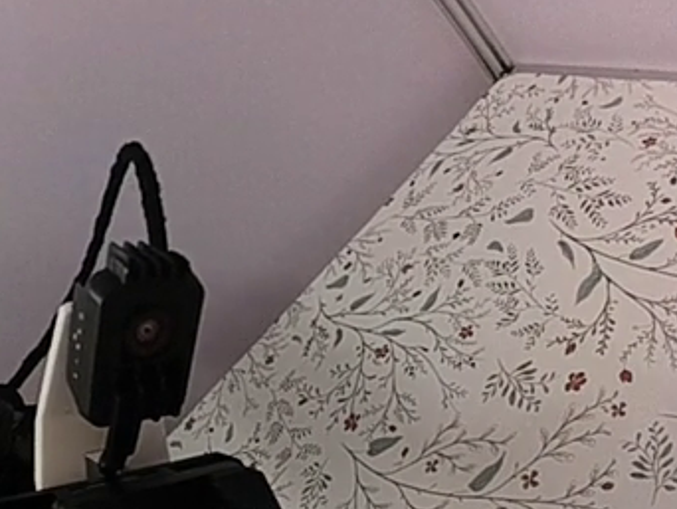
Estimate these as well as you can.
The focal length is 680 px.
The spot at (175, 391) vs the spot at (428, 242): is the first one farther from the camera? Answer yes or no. No
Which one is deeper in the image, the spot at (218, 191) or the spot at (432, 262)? The spot at (218, 191)
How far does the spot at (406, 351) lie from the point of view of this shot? 0.600 metres
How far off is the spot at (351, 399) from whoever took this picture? 0.601 metres
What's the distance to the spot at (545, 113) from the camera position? 0.720 metres
